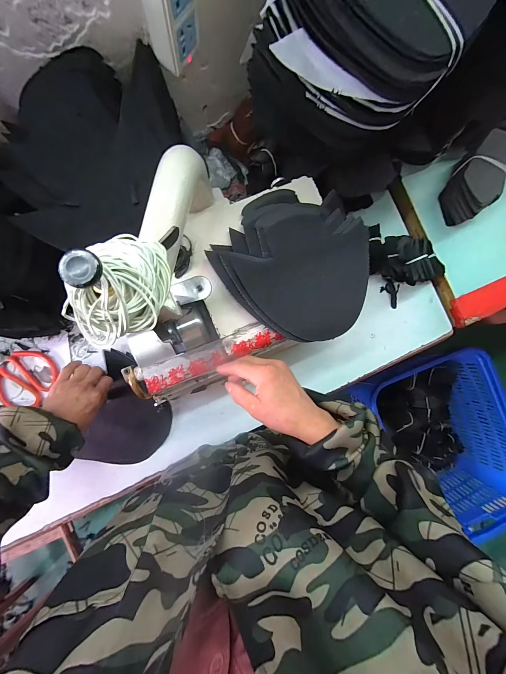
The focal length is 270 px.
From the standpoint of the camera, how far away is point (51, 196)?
330mm

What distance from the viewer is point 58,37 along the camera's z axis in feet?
0.949

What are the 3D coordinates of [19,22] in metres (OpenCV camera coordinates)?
(-0.231, -0.312, 0.267)

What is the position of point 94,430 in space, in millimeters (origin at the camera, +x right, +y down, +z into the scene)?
(-287, 171, 489)

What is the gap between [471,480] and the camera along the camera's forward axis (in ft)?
3.999

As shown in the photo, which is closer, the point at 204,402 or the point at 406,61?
the point at 406,61

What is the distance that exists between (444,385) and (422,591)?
1152 mm

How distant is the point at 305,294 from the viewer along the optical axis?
1.264 ft

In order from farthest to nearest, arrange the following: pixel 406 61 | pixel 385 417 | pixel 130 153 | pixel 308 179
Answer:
pixel 385 417
pixel 308 179
pixel 130 153
pixel 406 61

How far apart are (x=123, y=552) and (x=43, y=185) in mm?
406

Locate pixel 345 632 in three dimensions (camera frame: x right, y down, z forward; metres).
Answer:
(0.060, 0.192, 0.175)

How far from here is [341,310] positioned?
0.387 m

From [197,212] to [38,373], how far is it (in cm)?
41.2

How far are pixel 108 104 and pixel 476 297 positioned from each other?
68.7 centimetres

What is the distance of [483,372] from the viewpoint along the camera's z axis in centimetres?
106.1

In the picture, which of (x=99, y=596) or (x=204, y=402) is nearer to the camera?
(x=99, y=596)

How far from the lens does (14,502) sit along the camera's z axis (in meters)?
0.310

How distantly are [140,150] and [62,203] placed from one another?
0.119 metres

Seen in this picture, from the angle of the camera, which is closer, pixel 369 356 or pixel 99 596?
pixel 99 596

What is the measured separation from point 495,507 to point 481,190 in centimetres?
130.4

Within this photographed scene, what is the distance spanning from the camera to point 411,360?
3.663ft

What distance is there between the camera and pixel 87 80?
291 mm

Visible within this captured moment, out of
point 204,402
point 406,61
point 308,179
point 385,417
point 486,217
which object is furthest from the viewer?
point 385,417
